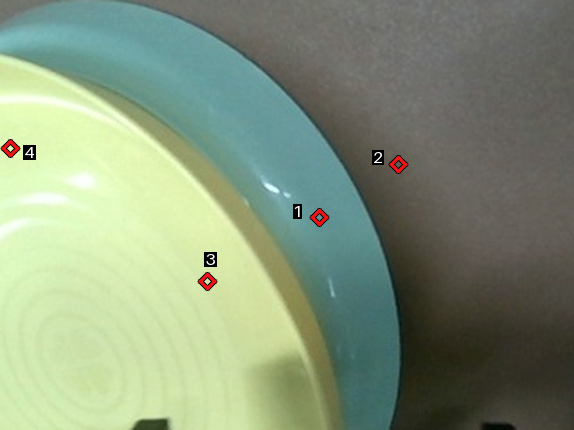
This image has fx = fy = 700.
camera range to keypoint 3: 18.3 cm
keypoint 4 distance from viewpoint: 20.4 cm
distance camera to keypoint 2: 17.0 cm
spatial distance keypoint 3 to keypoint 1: 3.5 cm
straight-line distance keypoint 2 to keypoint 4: 11.0 cm
